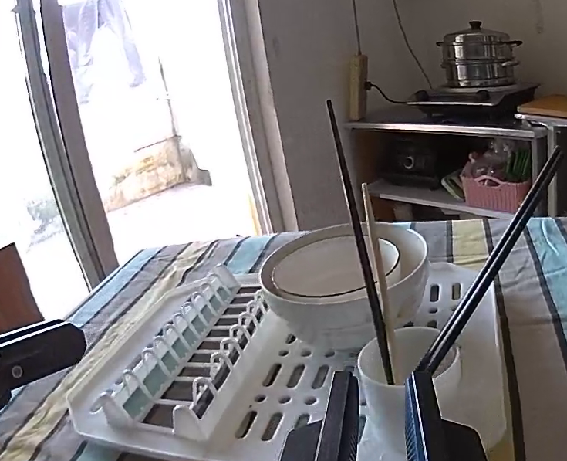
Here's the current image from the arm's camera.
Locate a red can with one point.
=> There isn't a red can in this view.
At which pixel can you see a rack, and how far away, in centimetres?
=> (242,382), 41 cm
